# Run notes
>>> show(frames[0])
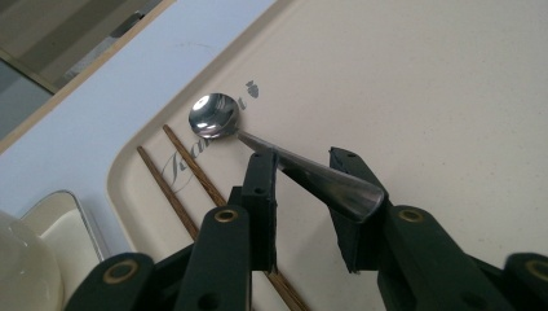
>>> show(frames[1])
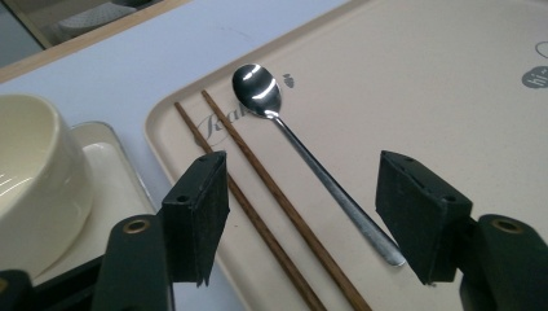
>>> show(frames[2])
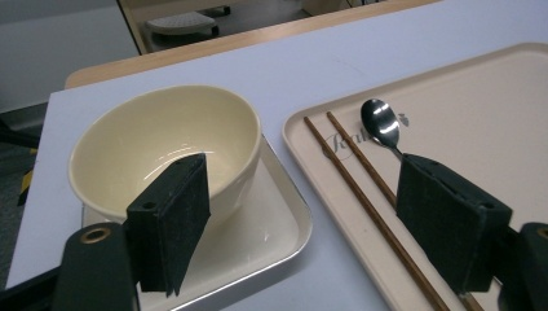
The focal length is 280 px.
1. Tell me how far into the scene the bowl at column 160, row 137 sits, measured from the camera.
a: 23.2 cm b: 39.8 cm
a
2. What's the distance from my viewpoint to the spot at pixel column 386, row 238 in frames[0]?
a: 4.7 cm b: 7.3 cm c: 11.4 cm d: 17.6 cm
b
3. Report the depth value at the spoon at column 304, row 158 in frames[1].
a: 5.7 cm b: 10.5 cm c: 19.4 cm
c
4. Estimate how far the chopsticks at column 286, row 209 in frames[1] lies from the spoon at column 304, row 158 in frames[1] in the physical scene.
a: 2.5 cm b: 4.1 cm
b
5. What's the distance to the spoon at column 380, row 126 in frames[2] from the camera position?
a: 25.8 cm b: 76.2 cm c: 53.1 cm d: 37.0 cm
a
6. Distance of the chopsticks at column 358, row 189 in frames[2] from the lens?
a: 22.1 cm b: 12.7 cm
a
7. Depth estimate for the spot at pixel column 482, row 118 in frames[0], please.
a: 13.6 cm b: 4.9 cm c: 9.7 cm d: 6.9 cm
a
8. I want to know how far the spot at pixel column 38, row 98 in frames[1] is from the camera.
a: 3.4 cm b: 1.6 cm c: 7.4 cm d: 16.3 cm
d
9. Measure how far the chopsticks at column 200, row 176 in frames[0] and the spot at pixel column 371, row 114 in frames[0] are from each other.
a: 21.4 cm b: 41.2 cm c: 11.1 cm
c
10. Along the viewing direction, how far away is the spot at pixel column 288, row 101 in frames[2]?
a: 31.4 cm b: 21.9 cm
a
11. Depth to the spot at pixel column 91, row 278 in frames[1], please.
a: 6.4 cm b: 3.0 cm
a
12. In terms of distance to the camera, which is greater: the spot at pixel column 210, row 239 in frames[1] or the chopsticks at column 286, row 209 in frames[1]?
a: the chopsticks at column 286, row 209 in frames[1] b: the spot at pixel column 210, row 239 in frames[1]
a
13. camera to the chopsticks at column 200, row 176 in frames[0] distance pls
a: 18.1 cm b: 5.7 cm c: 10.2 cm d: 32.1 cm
a
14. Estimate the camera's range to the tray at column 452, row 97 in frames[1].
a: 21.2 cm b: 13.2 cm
a
